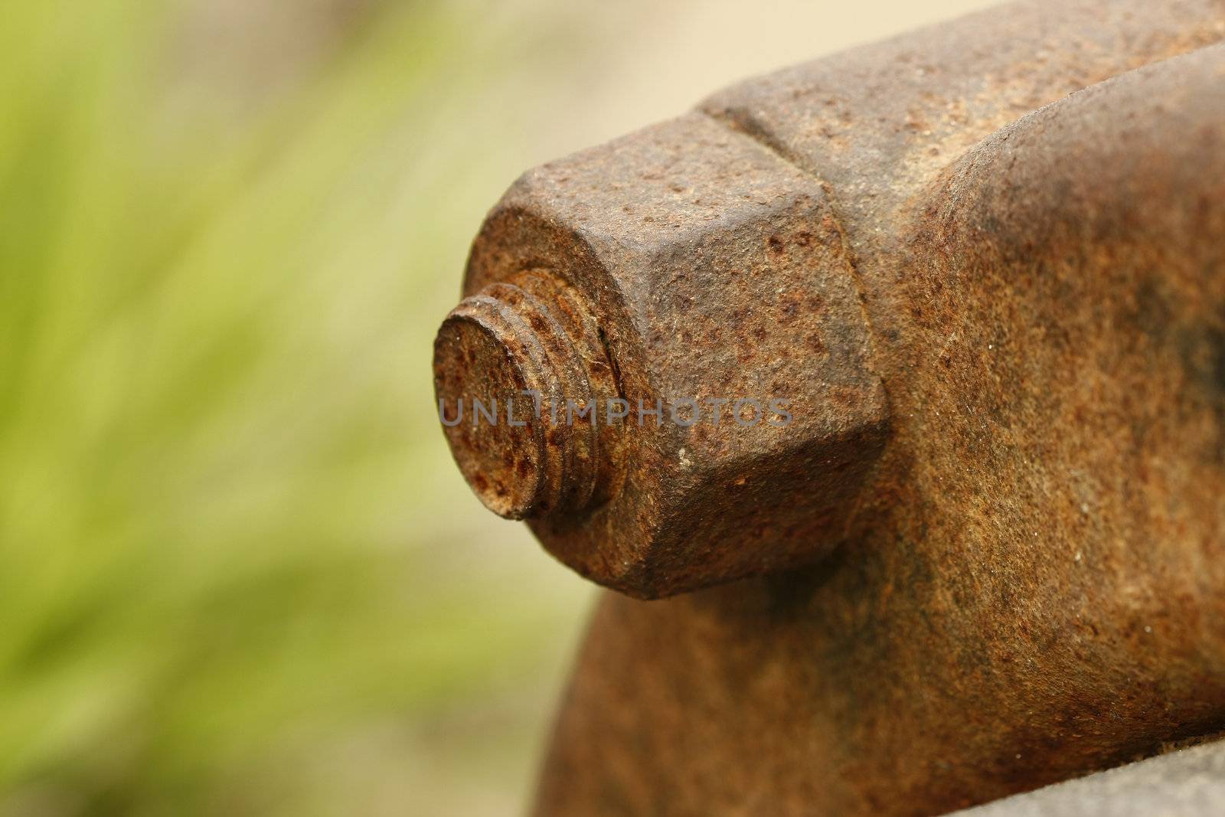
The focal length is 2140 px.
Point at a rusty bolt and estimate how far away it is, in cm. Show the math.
Location: (667, 349)
Opposite edges: (612, 143), (726, 581)
Size in pixels = √((726 − 612)² + (581 − 143)²) = 453 px
Actual size ≈ 3.2 cm
Distance from the camera = focal length × actual size ÷ size in pixels = 2140 × 3.2 ÷ 453 = 15.1 cm
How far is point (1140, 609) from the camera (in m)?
0.14
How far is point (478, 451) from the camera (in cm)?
16.0
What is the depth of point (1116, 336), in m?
0.13
